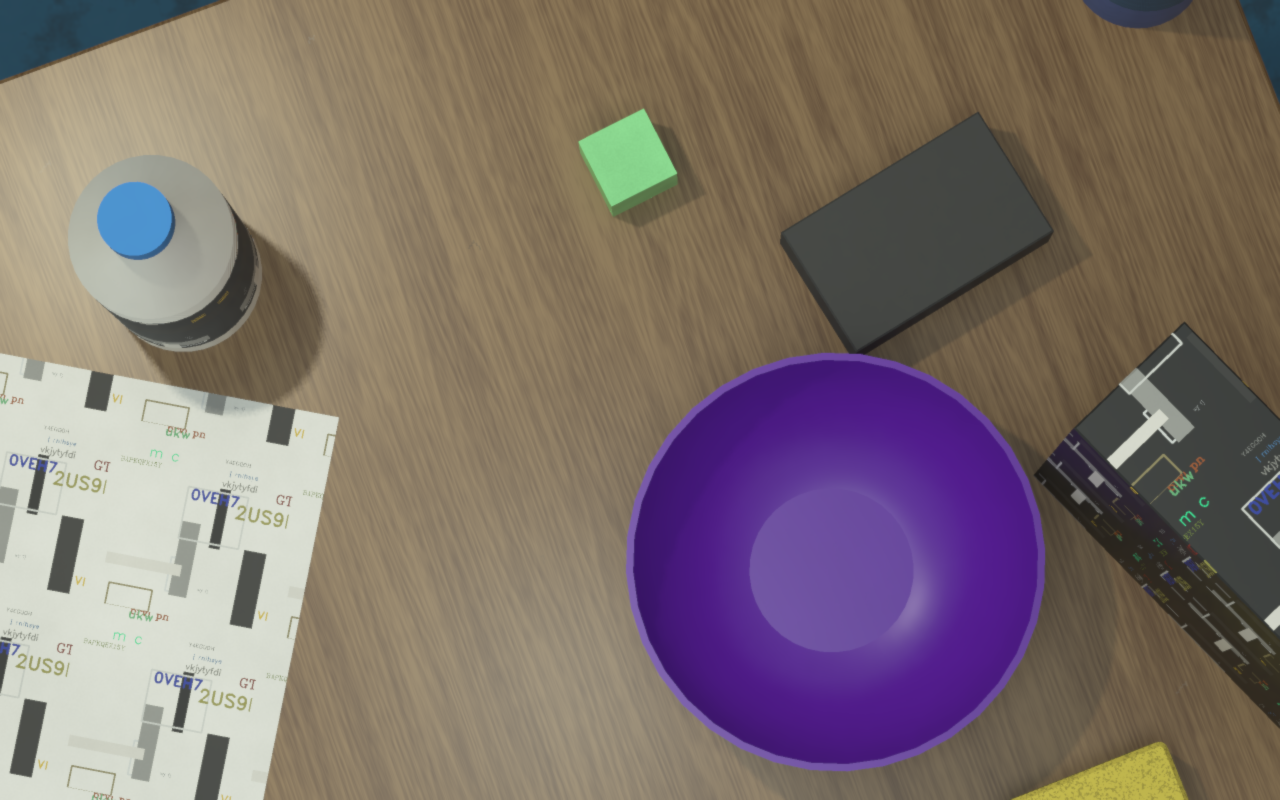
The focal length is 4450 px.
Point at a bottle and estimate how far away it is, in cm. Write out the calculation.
Pixel: (165, 253)
Endpoints: (108, 310), (222, 196)
Size in pixels = sqrt((222 - 108)^2 + (310 - 196)^2) = 161 px
True size ≈ 6.6 cm
Depth = focal length * true size / size in pixels = 4450 * 6.6 / 161 = 182.4 cm
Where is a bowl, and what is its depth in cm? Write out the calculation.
Pixel: (835, 562)
Endpoints: (626, 562), (1044, 562)
Size in pixels = 1044 - 626 = 418 px
True size ≈ 17.6 cm
Depth = focal length * true size / size in pixels = 4450 * 17.6 / 418 = 187.4 cm
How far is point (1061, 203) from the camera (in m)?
1.951
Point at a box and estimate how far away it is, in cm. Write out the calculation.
Pixel: (916, 236)
Endpoints: (814, 298), (1017, 173)
Size in pixels = sqrt((1017 - 814)^2 + (298 - 173)^2) = 238 px
True size ≈ 10.3 cm
Depth = focal length * true size / size in pixels = 4450 * 10.3 / 238 = 192.6 cm
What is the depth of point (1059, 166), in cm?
195.3
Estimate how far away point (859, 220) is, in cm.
191.5
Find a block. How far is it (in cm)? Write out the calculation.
Pixel: (628, 162)
Endpoints: (610, 126), (646, 199)
Size in pixels = sqrt((646 - 610)^2 + (199 - 126)^2) = 81 px
True size ≈ 3.5 cm
Depth = focal length * true size / size in pixels = 4450 * 3.5 / 81 = 192.3 cm
